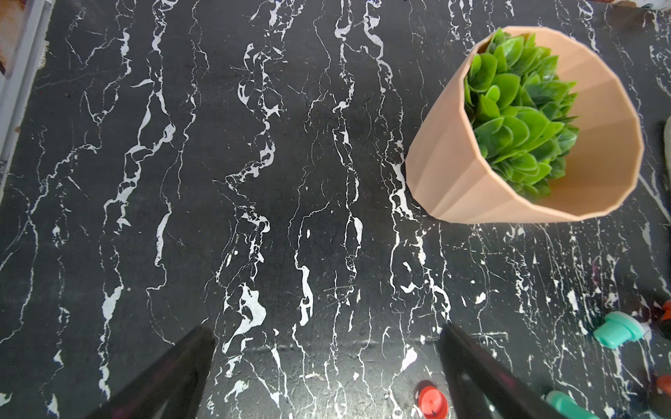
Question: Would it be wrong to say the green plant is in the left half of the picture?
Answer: yes

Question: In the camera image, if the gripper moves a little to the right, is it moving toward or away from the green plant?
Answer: toward

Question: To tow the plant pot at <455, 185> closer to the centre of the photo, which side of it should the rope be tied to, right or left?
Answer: left

